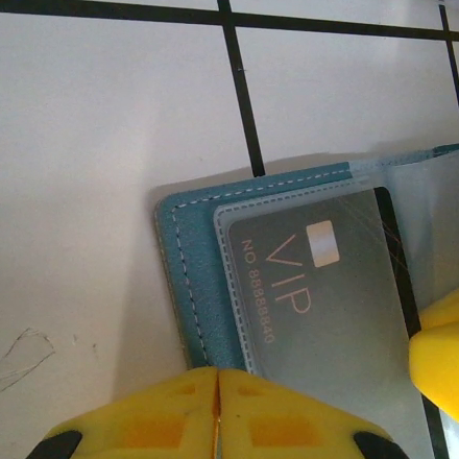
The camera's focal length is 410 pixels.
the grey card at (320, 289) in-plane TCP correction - right: 2.7 cm, up: 1.5 cm
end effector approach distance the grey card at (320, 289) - 1.9 cm
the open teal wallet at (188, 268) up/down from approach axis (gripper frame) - up: 2.5 cm
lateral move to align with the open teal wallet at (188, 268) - left: 0.6 cm
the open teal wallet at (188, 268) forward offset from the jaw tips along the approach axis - 1.1 cm
